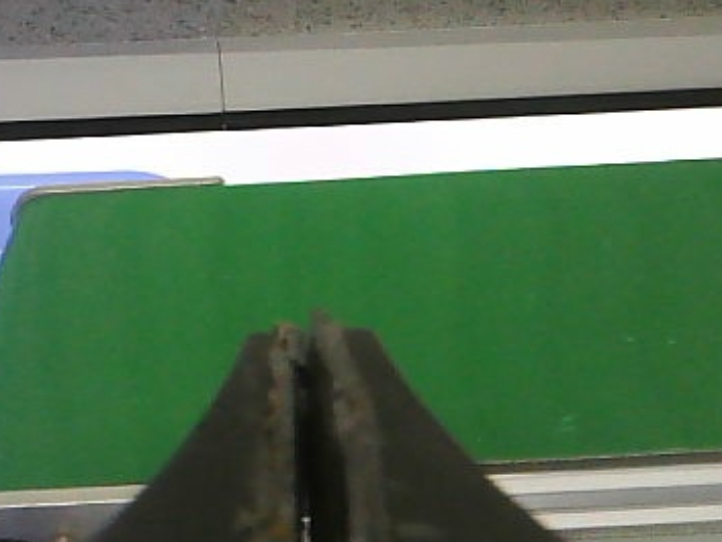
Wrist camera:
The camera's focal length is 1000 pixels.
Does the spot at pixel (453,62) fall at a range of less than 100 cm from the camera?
yes
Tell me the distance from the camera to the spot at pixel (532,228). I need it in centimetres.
approx. 35.0 cm
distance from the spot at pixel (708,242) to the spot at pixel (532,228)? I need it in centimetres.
approx. 5.6 cm
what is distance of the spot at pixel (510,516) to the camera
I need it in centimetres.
approx. 8.0 cm
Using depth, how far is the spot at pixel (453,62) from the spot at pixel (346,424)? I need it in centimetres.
approx. 49.3 cm
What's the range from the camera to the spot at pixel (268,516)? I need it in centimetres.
approx. 7.9 cm
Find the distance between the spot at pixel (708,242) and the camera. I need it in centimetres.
approx. 34.2 cm
